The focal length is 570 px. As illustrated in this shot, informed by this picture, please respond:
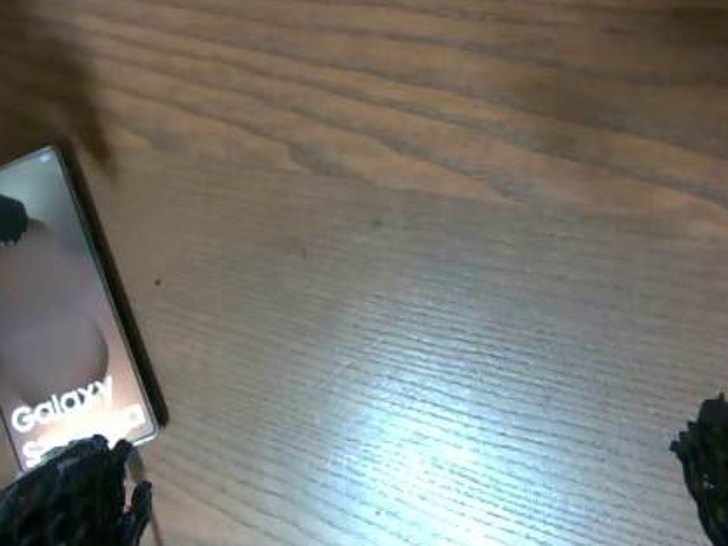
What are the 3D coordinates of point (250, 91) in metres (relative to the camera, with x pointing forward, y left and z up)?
(0.267, 0.053, 0.085)

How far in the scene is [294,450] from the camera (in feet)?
0.894

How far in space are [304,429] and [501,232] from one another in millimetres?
130

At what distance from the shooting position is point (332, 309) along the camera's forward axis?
0.852ft

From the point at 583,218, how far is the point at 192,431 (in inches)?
8.48

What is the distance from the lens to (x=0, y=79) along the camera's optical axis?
32.7 cm

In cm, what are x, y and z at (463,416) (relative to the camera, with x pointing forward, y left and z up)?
(24.0, -4.2, -6.1)

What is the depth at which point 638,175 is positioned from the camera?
0.684 feet

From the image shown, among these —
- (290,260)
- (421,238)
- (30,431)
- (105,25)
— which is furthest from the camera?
(30,431)

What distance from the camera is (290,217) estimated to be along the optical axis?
0.865 ft

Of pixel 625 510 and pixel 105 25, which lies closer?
pixel 625 510

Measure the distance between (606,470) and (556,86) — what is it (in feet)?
0.499

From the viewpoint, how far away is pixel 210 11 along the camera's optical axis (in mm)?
272

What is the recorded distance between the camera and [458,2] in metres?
0.229

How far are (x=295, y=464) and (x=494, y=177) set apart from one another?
0.533 ft

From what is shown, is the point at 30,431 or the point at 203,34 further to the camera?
the point at 30,431

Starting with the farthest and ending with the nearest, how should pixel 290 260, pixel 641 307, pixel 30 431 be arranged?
pixel 30 431 → pixel 290 260 → pixel 641 307

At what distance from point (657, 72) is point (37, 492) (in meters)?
0.223

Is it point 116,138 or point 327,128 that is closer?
point 327,128

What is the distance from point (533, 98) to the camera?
8.68 inches

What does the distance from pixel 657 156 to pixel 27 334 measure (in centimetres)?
32.0

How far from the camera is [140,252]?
0.298 metres

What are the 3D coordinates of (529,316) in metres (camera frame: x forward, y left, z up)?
(0.227, -0.067, -0.018)
